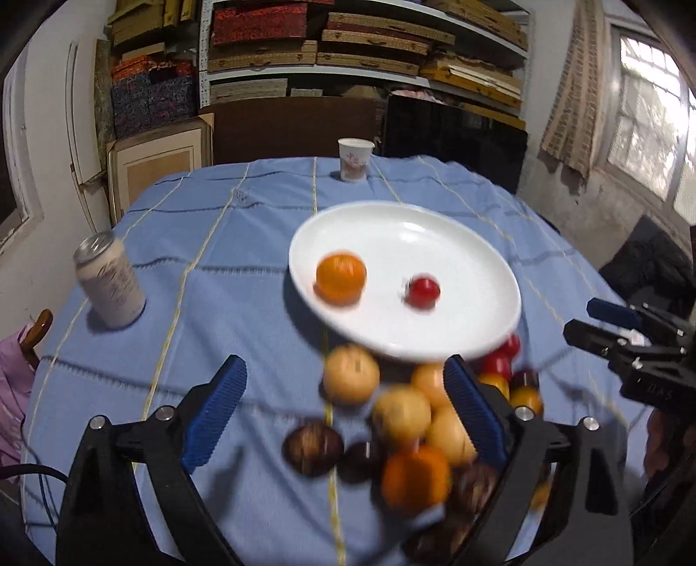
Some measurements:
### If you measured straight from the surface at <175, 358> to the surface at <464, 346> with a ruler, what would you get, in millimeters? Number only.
260

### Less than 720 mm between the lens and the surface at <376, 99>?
no

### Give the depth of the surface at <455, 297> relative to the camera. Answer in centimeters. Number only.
27.8

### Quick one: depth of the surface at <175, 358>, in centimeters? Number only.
20.0

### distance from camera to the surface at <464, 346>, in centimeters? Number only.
21.8

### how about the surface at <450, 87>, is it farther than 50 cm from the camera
yes

